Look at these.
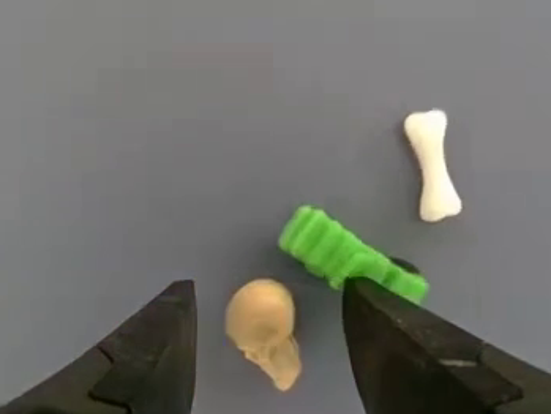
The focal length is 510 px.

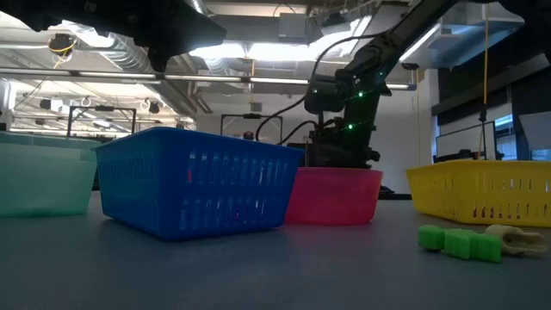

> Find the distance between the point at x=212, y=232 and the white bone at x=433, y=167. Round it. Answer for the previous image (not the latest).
Estimated: 5 centimetres.
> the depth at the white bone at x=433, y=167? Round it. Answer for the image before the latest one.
It's 12 centimetres away.
